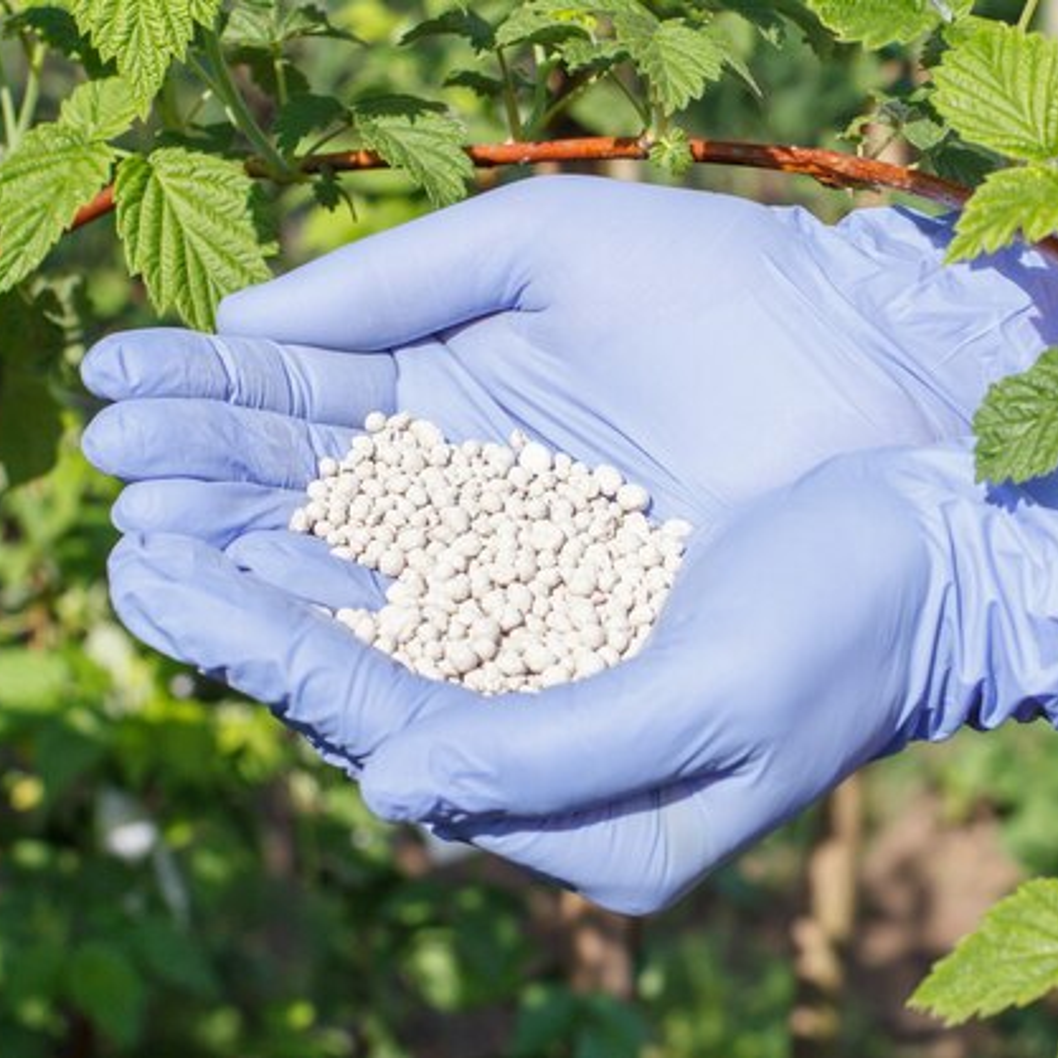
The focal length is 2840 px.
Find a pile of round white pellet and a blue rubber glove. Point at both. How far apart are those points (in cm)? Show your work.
Pile of round white pellet: at (490, 554), depth ≈ 65.4 cm
Blue rubber glove: at (759, 658), depth ≈ 57.1 cm
Offset in the image plane ≈ 6.5 cm
Depth offset = 65.4 - 57.1 = 8.3 cm
Distance = √(offset in the image plane² + depth offset²) = √(6.5² + 8.3²) = 10.5 cm
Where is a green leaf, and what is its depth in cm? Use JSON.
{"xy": [1023, 952], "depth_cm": 49.7}
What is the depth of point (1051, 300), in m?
0.649
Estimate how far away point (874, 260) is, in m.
0.667
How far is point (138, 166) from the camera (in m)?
0.592
